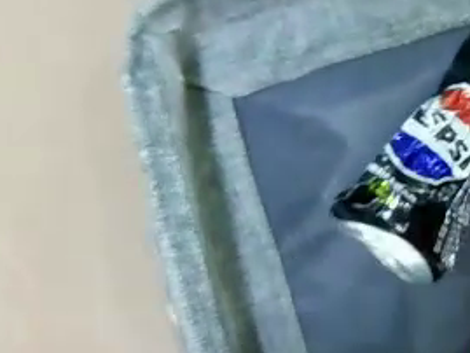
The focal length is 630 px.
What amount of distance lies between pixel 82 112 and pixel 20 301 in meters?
0.121

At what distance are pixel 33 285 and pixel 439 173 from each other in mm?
246

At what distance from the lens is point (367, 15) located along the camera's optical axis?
1.022 ft

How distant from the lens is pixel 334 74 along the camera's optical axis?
0.321m

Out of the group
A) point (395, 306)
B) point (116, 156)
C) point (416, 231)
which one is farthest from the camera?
point (116, 156)

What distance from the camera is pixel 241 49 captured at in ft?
1.065

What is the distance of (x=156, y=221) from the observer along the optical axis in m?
0.268

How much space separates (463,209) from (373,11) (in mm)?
111

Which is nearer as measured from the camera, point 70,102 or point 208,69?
point 208,69

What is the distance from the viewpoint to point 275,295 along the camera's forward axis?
1.054 ft

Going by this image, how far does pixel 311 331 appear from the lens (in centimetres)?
31.7

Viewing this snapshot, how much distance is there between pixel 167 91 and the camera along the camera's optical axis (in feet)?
0.955

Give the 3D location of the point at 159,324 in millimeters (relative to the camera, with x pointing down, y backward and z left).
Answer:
(82, -349, 44)

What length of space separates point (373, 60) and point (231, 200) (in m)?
0.102

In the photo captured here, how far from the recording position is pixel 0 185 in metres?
0.379

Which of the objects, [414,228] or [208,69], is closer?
[414,228]

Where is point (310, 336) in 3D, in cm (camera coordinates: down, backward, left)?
(8.2, -31.7, -3.7)
